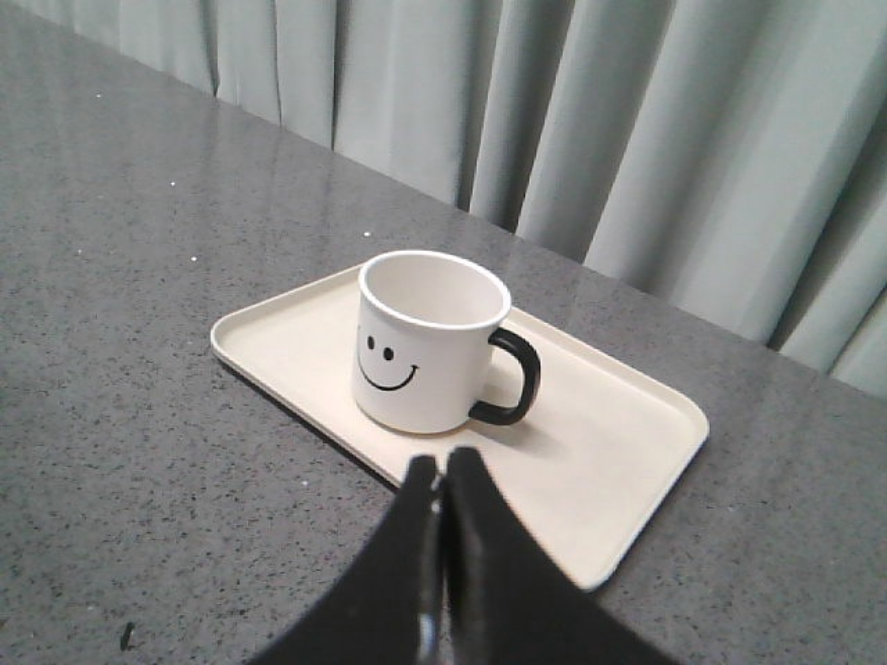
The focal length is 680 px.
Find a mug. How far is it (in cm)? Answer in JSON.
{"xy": [435, 308], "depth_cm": 46.6}
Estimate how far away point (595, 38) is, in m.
0.62
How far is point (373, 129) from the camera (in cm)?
80.2
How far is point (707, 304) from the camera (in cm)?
64.8
